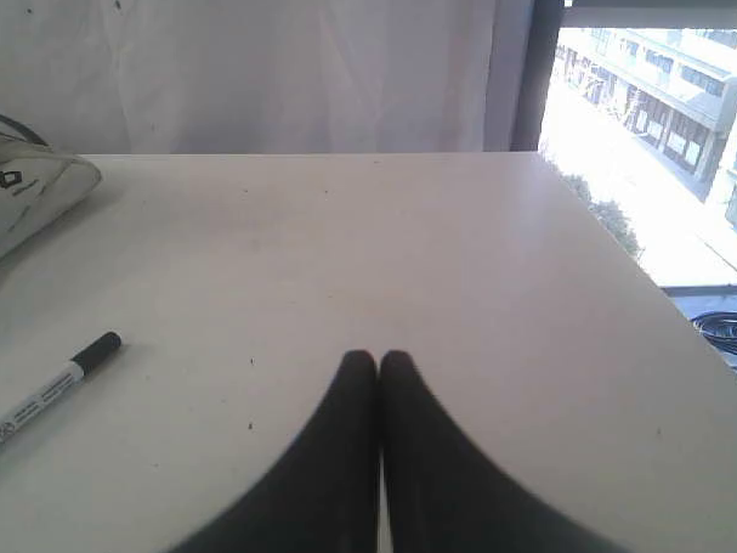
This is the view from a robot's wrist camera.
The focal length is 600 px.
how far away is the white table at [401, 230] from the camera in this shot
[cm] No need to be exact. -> 58 cm.
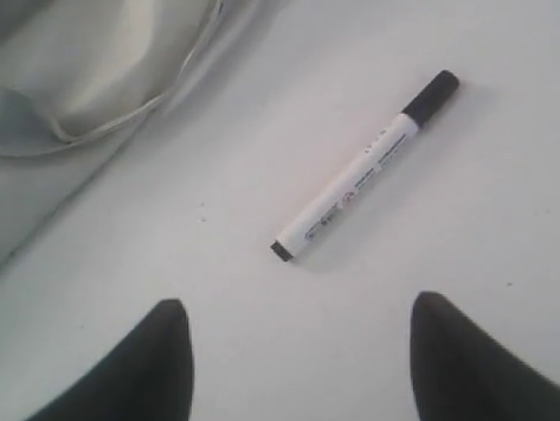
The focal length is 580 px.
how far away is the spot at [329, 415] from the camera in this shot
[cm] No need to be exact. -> 29 cm.
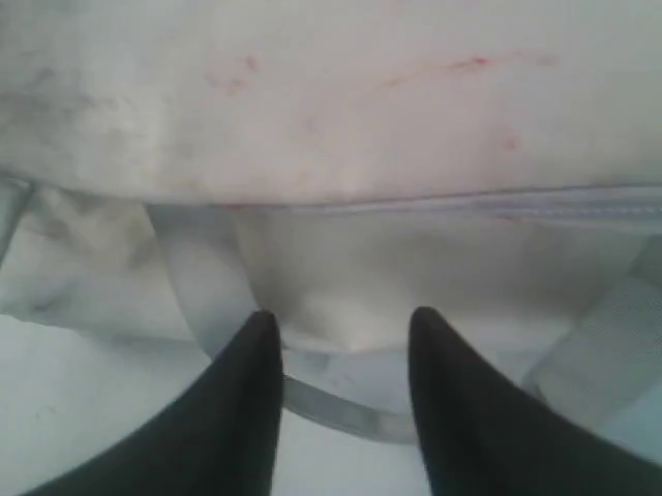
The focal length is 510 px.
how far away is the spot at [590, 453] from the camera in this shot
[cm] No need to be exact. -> 6 cm.
